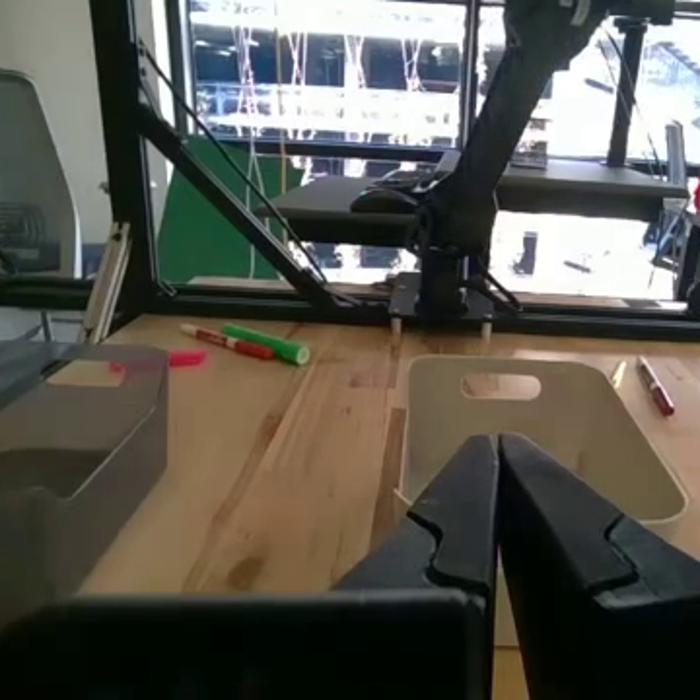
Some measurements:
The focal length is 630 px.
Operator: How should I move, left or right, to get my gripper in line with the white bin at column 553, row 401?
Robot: Confirmed: right.
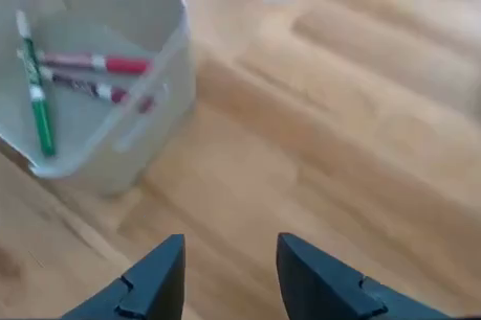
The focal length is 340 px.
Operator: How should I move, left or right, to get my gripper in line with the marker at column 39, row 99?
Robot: Confirmed: left.
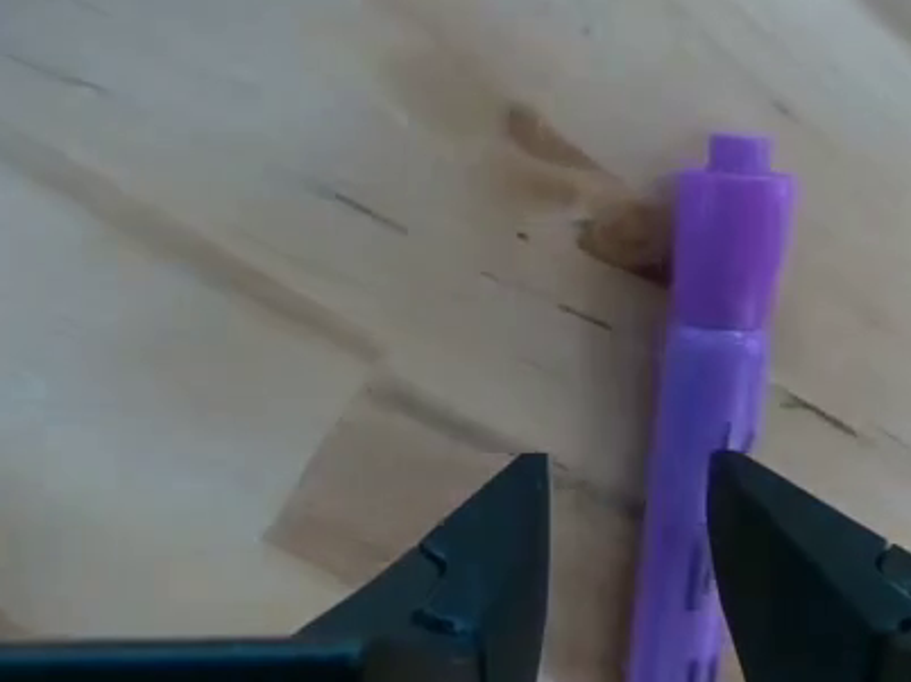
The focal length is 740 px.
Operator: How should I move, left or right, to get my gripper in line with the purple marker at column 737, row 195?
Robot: Confirmed: right.
